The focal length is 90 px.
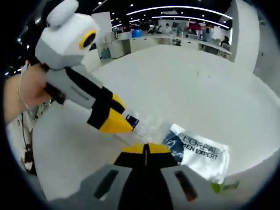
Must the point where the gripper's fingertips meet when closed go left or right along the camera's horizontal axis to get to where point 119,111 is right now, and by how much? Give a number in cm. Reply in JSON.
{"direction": "left", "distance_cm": 5.3}

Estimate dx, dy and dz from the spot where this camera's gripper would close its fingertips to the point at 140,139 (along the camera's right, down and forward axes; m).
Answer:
(-0.018, 0.001, 0.004)

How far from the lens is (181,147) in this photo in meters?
0.112

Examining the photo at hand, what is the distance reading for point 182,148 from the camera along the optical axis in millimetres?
111

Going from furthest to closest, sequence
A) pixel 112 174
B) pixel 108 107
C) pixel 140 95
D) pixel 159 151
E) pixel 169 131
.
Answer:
pixel 140 95
pixel 169 131
pixel 108 107
pixel 159 151
pixel 112 174

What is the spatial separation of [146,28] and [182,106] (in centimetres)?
502.2

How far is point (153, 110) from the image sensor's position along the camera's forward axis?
17.3 centimetres

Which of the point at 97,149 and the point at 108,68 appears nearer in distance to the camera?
the point at 97,149

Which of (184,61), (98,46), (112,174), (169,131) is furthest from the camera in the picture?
(98,46)

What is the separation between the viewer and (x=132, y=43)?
2.369 metres

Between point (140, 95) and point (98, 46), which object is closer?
point (140, 95)

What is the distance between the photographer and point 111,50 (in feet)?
9.862

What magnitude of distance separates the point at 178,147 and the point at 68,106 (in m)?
0.300

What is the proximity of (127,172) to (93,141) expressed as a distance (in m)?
0.115

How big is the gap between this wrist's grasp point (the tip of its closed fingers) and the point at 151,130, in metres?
0.019

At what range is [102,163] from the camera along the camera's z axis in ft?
0.344

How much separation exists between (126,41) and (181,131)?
3797 mm

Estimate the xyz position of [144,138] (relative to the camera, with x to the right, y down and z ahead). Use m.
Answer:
(-0.001, 0.055, 0.133)

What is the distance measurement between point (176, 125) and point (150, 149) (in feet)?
0.240

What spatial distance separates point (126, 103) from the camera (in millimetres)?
195

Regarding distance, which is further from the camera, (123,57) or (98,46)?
(98,46)

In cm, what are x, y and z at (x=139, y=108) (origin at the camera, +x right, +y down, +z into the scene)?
(-1.1, 1.1, 18.0)

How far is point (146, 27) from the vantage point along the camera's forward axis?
135.88 inches

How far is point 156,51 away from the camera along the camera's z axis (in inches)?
21.29

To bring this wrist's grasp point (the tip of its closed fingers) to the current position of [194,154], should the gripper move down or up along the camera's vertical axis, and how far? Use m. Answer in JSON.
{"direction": "down", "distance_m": 0.018}

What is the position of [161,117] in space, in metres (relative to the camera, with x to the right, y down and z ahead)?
(0.029, 0.026, 0.159)

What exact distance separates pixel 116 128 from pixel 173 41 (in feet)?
14.919
